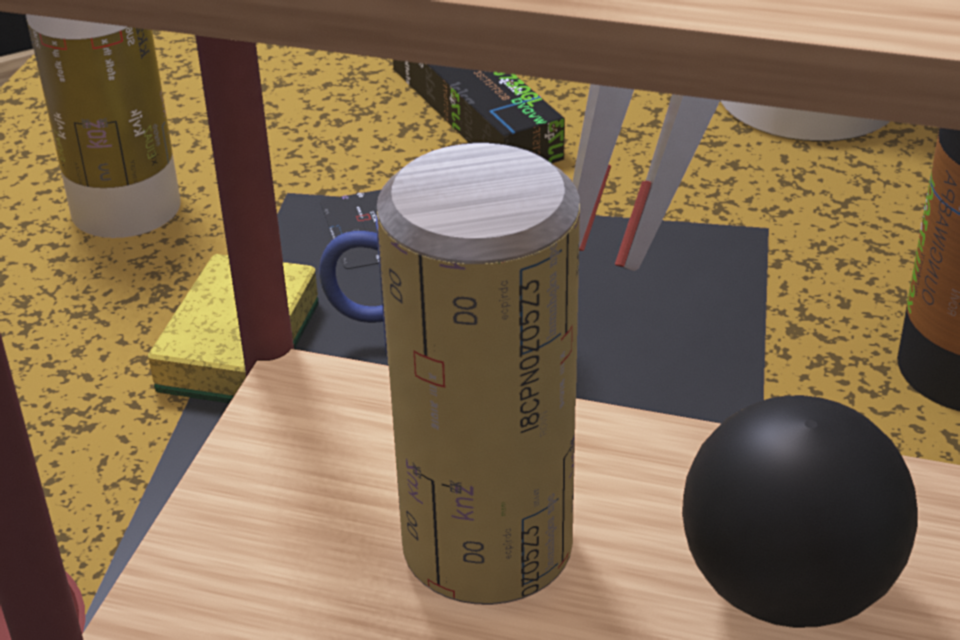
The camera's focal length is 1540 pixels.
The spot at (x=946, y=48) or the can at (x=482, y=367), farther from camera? can at (x=482, y=367)
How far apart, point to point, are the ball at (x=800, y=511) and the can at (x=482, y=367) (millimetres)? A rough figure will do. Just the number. 94
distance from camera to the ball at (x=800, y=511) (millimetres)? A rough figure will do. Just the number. 414
